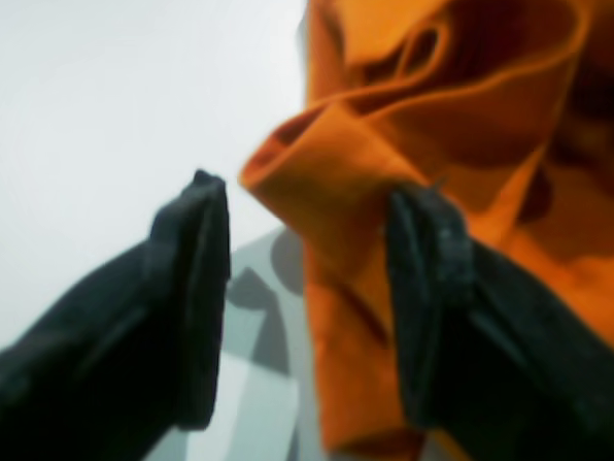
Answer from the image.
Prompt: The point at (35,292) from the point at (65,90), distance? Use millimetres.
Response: 61 millimetres.

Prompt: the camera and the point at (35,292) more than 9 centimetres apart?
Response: Yes.

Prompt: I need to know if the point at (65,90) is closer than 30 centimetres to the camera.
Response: Yes.

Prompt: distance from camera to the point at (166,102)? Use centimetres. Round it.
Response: 17 centimetres.

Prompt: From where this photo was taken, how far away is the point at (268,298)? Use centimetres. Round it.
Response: 16 centimetres.

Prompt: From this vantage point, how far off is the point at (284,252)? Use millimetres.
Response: 163 millimetres.

